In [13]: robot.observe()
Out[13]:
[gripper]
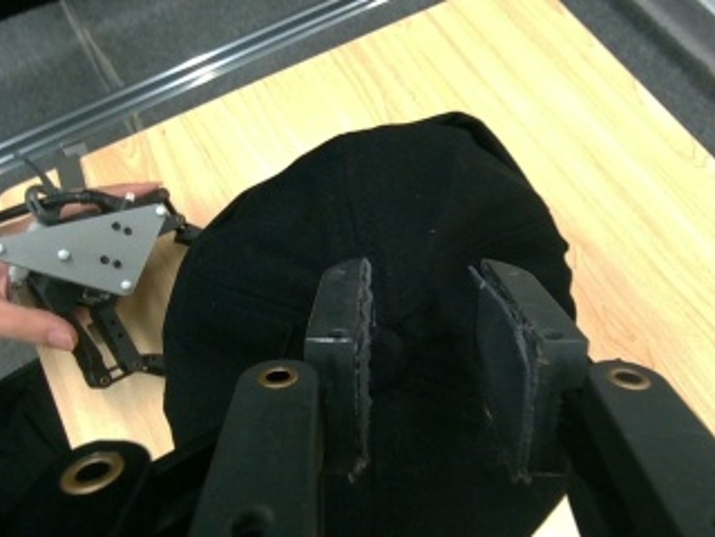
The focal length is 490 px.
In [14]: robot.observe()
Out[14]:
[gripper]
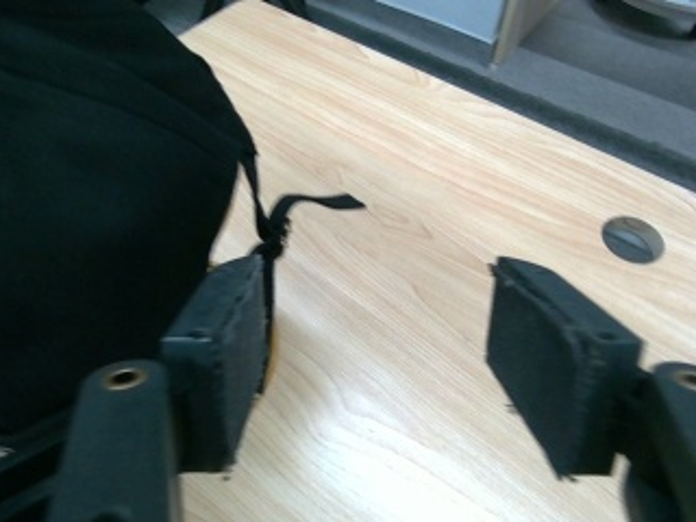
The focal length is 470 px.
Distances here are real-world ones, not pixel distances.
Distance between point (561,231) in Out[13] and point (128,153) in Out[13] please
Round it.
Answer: 40 centimetres
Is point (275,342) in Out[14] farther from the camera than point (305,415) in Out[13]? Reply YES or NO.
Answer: YES
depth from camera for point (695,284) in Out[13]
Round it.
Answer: 39 centimetres
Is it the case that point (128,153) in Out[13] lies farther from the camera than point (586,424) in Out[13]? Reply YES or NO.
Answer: YES
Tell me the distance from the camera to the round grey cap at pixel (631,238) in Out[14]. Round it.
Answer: 41 centimetres
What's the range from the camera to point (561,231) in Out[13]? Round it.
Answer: 42 centimetres
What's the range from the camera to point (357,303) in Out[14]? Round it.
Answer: 37 centimetres
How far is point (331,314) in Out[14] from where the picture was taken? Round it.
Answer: 37 centimetres
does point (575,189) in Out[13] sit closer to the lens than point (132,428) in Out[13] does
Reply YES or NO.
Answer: NO
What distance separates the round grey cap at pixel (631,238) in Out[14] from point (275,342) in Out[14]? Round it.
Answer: 31 centimetres
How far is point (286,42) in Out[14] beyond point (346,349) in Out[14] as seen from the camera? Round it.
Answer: 22 centimetres
